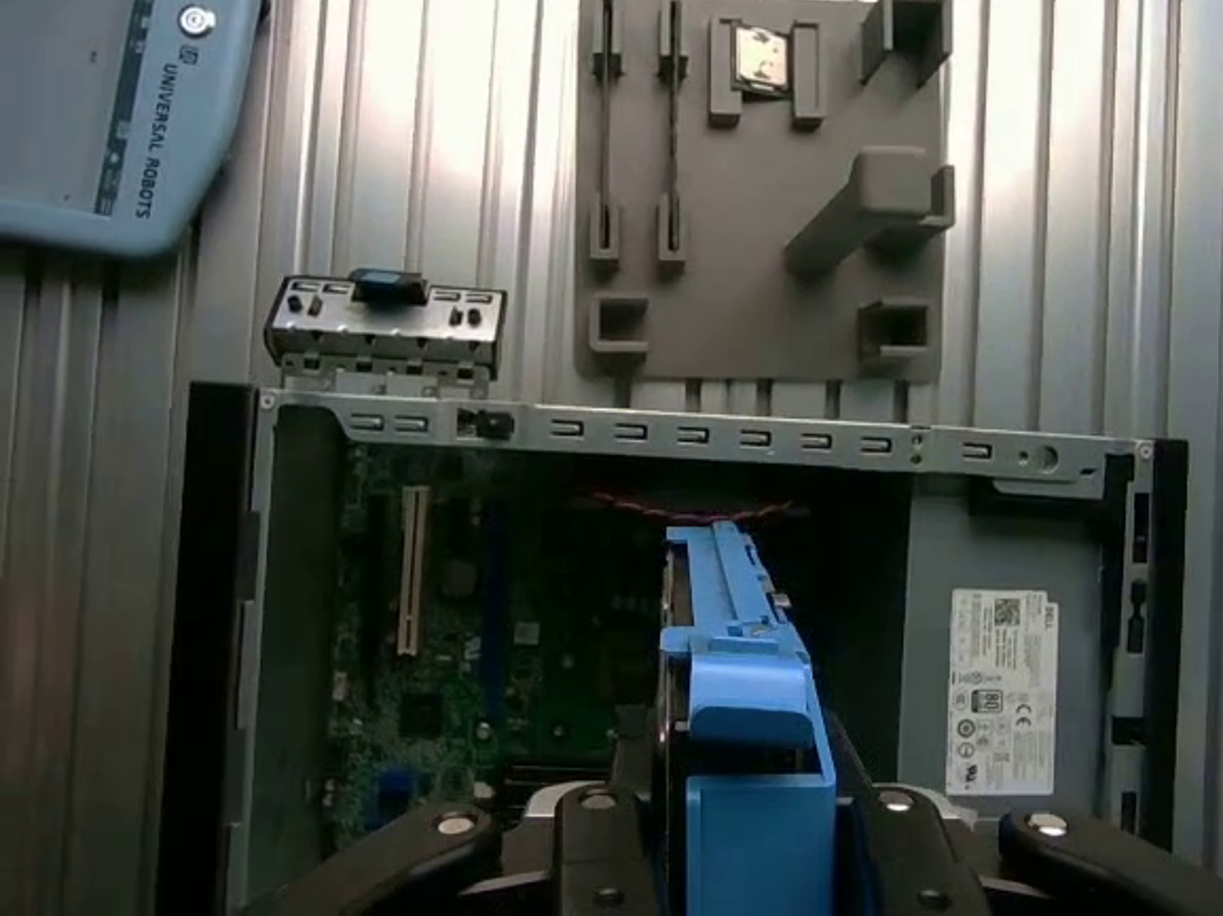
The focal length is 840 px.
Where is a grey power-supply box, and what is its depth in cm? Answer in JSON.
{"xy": [1006, 673], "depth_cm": 31.5}
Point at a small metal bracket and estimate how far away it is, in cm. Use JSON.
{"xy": [386, 314], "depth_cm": 32.9}
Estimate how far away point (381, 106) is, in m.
0.460
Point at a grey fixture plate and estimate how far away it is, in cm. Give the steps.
Pixel: (752, 176)
Endpoints: (576, 186), (953, 186)
Size in the image = 953 - 576 = 377 px
True size ≈ 20.2 cm
Depth = focal length * true size / size in the image = 840 * 20.2 / 377 = 45.0 cm
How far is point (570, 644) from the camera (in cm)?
44.0
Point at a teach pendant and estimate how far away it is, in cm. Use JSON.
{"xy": [117, 70], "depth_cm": 41.7}
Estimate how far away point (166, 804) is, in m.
0.276
